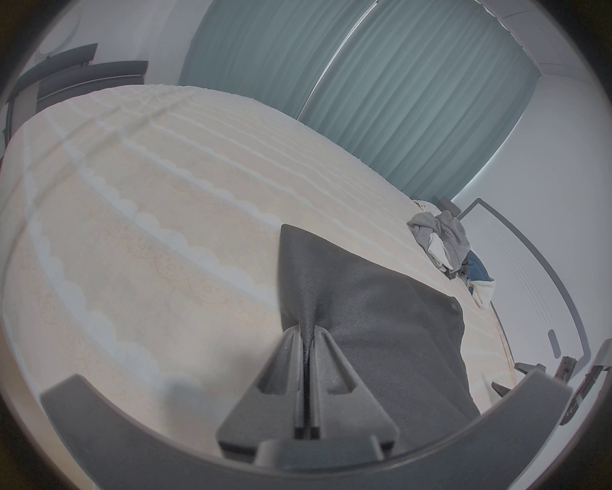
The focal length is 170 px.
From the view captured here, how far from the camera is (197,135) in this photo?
0.704 ft

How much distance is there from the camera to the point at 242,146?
0.860 feet

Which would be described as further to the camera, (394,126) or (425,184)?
(425,184)

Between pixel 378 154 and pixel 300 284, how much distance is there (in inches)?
64.37

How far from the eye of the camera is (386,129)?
3.867ft

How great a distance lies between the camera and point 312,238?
0.164m

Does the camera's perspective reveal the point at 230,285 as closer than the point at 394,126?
Yes

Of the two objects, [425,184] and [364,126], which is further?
[425,184]

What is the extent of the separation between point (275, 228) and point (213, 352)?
12.0cm

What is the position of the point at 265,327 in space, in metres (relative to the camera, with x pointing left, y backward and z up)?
(0.025, -0.099, -0.054)

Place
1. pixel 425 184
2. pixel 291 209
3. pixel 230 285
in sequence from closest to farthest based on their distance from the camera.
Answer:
pixel 230 285
pixel 291 209
pixel 425 184

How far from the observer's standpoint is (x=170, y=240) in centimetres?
10.0

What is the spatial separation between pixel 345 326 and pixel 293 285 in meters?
0.053

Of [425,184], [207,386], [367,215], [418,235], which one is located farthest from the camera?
[425,184]

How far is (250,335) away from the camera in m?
0.091

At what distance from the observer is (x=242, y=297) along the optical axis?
4.12 inches

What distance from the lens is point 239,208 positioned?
0.159 meters

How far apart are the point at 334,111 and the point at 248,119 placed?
1183 mm

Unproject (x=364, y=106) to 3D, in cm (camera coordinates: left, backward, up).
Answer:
(-50.5, -111.0, 118.1)

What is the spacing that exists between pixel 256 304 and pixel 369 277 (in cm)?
12.0

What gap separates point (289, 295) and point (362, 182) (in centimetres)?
54.7

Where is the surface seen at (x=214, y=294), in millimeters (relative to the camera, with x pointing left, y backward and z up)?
(58, -96, -32)

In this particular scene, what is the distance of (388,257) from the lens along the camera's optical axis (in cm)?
25.7
